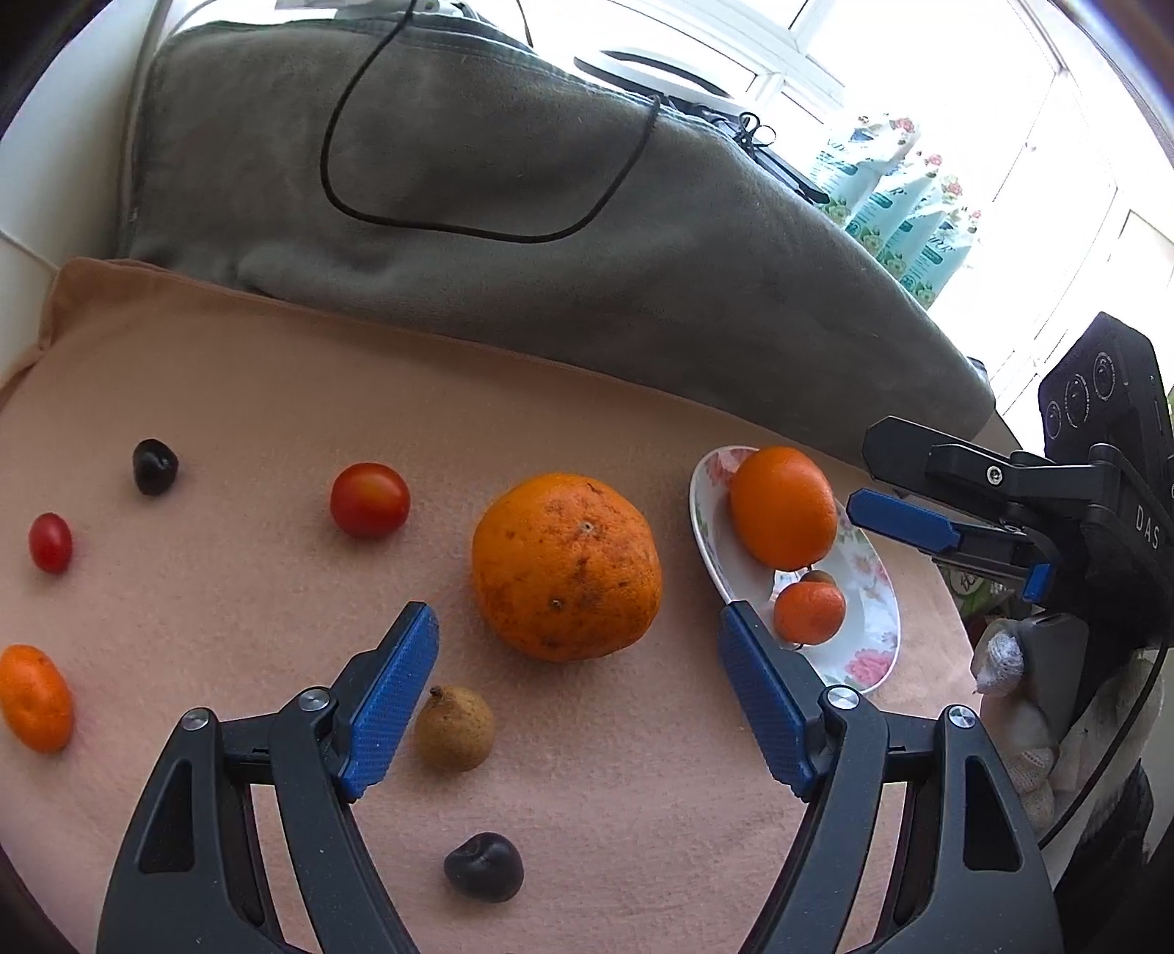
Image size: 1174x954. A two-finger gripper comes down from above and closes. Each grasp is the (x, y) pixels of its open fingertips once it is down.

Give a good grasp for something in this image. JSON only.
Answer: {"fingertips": [[396, 686], [511, 774]]}

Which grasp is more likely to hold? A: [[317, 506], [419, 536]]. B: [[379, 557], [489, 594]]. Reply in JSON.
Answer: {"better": "A", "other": "misses"}

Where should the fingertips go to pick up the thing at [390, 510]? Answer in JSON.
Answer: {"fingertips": [[305, 488], [442, 536]]}

